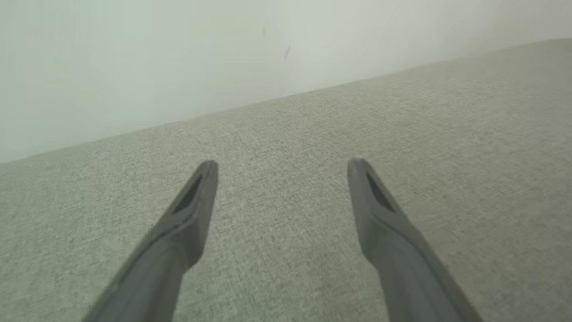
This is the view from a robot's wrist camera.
[request] Which of the surface at (361, 300) and the surface at (184, 160) is at the front, depth-wise? Tell me briefly.
[reply] The surface at (361, 300) is closer to the camera.
[request] Which of the surface at (366, 76) and the surface at (34, 151) is at the front, depth-wise? Tell me briefly.
[reply] The surface at (34, 151) is closer to the camera.
[request] Which of the surface at (74, 273) and the surface at (53, 228) is at the front, depth-wise? Tell me briefly.
[reply] The surface at (74, 273) is closer to the camera.
[request] The surface at (127, 192) is how far from the camera? Tell me briefly.
[reply] It's about 17.9 centimeters away.
[request] Measure how far the surface at (366, 76) and the surface at (74, 273) are from each other. Tell me briefly.
[reply] Looks like 51.2 centimeters.
[request] Give an estimate of the distance between the surface at (361, 300) and the surface at (34, 151). Tell me briefly.
[reply] Around 43.0 centimeters, point to point.
[request] distance the surface at (127, 192) and the surface at (184, 160)
Tell me briefly.
[reply] I get 4.1 centimeters.
